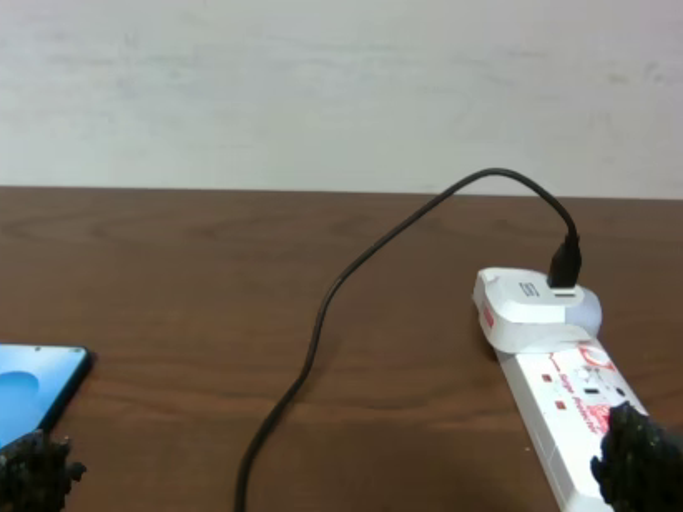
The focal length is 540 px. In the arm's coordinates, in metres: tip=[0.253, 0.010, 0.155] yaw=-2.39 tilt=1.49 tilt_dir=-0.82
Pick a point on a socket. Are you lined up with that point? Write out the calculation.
Socket: pixel (570, 414)
Where the gripper would land if it went straight down: below the picture
Offset right in the picture ≈ 0.141 m
Offset up in the picture ≈ 0.155 m
Picture right, in the arm's axes = (cos(yaw), sin(yaw)) = (cos(-2.39), sin(-2.39)) = (-0.731, -0.683)
Picture up, in the arm's axes = (-sin(yaw), cos(yaw)) = (0.683, -0.731)
Move = offset right × picture right + offset up × picture up = 0.141 × (-0.731, -0.683) + 0.155 × (0.683, -0.731) = (0.003, -0.210) m
Goal = tip + move = (0.253, 0.010) + (0.003, -0.210) = (0.256, -0.200) m
Length of the move = √(0.003² + (-0.210)²) = 0.210 m
Lined up (within 0.02 m)? 0.210 ≥ 0.02, so no
